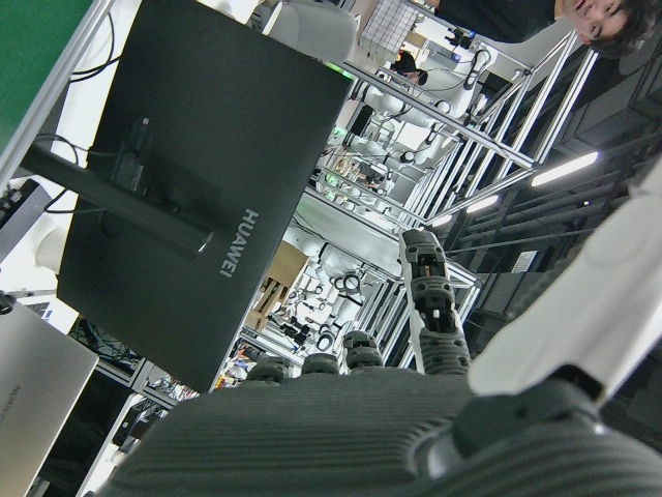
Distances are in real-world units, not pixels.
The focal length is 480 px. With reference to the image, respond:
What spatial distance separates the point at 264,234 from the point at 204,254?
9.7 centimetres

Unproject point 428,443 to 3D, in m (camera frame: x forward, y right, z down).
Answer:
(0.076, 0.015, 0.031)

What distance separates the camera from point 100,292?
76.8 cm

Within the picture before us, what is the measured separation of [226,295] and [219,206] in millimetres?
129

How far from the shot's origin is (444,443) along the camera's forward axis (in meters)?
0.07

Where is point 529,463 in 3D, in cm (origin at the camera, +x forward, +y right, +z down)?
(6.3, 2.6, 2.8)

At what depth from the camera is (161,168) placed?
67.7cm

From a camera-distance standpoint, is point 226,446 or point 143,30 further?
point 143,30

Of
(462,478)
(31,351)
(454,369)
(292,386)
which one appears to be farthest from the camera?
(31,351)

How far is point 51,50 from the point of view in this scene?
0.29 meters

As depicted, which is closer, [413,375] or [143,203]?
[413,375]

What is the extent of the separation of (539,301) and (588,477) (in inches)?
1.09

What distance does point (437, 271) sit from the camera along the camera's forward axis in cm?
19.8

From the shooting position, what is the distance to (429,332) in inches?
7.03

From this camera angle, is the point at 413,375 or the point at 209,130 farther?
the point at 209,130

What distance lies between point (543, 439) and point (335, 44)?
6.917ft

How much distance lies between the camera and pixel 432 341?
174 millimetres

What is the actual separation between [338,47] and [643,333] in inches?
82.70

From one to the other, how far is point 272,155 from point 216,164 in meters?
0.08

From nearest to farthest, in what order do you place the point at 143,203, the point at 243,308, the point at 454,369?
the point at 454,369 → the point at 143,203 → the point at 243,308

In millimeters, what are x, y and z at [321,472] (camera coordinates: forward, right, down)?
(74, -2, 34)

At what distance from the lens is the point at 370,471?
73mm

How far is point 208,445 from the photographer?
8.1 cm
